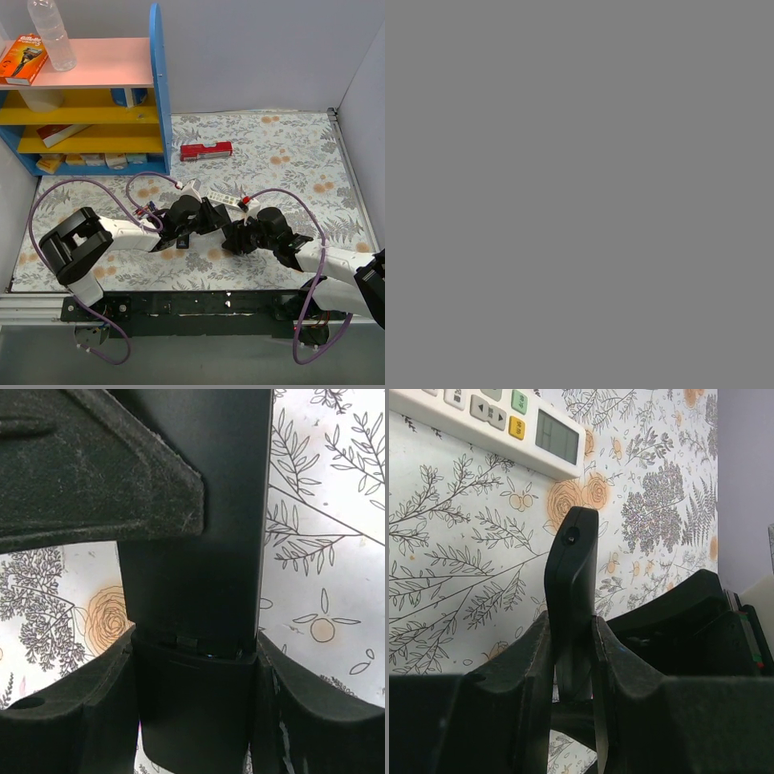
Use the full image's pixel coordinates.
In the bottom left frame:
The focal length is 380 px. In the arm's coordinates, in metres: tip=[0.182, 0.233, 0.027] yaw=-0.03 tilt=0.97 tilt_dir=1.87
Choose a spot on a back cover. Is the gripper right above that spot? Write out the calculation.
Back cover: pixel (193, 710)
Where the gripper would land: (212, 630)
Error right in the picture: about 0.014 m, after correcting for the viewing angle (in raw pixels, the point is left of the landing spot)
Error up in the picture: about -0.021 m
Picture right, in the arm's axes = (cos(yaw), sin(yaw)) = (cos(-0.03), sin(-0.03)) = (1.000, -0.030)
Picture up, in the arm's axes = (-sin(yaw), cos(yaw)) = (0.030, 1.000)
Move = error right * picture right + error up * picture up = 0.014 * (1.000, -0.030) + (-0.021) * (0.030, 1.000) = (0.013, -0.021) m
Goal = tip + move = (0.182, 0.233) + (0.013, -0.021) = (0.195, 0.212) m
Distance to move = sqrt(0.013^2 + (-0.021)^2) = 0.025 m
Lined up (within 0.02 m)? 0.025 >= 0.02, so no
